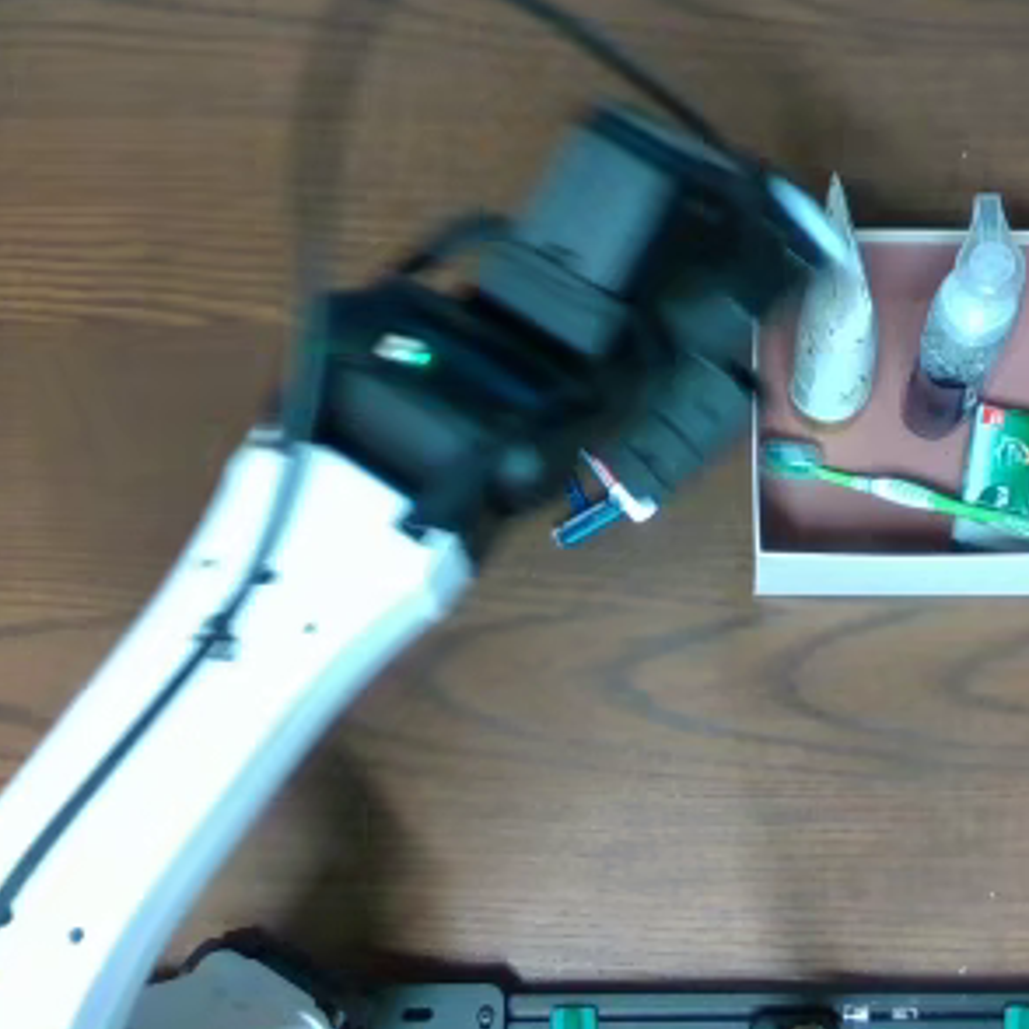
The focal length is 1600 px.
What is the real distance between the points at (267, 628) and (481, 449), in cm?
7.5
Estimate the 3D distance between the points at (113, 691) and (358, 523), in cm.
7.7
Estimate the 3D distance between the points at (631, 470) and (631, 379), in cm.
7.8
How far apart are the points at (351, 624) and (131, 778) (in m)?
0.068
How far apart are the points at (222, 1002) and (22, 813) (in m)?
0.244
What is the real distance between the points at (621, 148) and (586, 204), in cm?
2.1
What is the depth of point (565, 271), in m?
0.502
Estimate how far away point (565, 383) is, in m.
0.479
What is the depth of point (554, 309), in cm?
50.5
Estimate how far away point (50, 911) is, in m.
0.402
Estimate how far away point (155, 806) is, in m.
0.413
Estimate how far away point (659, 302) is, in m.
0.533
